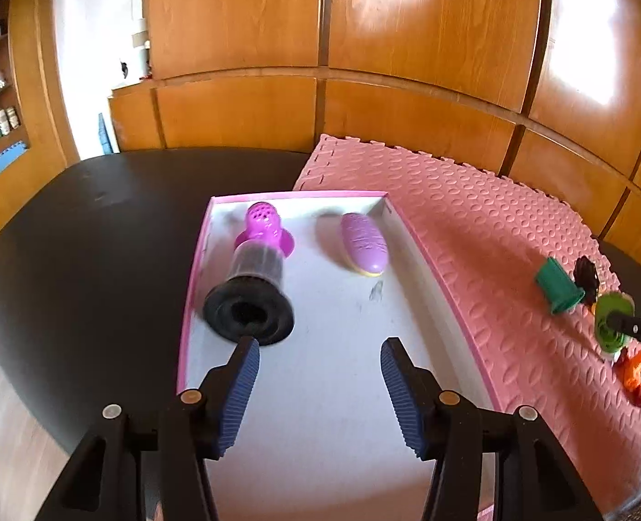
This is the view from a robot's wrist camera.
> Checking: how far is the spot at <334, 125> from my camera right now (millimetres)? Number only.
487
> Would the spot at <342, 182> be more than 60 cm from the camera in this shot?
no
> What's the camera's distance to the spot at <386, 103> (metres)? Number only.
0.44
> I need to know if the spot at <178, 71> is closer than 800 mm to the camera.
yes
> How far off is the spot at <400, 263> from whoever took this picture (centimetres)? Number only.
26
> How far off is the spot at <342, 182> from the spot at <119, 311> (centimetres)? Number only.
32
